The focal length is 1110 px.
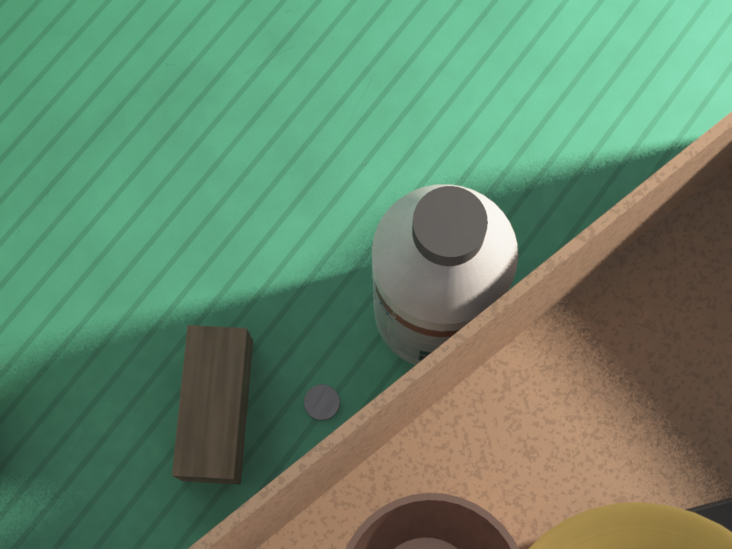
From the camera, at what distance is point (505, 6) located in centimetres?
62.6

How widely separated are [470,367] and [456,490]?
6.3cm

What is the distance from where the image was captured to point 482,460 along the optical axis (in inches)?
21.78

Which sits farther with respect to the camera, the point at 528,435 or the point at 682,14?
the point at 682,14

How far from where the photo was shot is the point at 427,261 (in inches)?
18.00

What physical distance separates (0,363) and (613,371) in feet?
1.033

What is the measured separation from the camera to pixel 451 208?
17.53 inches

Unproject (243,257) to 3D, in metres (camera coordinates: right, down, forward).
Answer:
(-0.065, -0.009, 0.588)

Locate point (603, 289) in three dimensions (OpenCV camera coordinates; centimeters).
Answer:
(12.3, 0.8, 57.7)

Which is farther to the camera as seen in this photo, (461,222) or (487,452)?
(487,452)

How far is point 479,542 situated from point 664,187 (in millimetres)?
178

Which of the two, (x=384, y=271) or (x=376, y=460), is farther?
(x=376, y=460)

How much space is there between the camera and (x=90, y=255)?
590 millimetres

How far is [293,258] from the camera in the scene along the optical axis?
0.587 m

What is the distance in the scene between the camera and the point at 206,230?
1.944ft

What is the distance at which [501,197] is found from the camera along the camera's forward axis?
0.595 m

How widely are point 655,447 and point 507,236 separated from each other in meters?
0.152
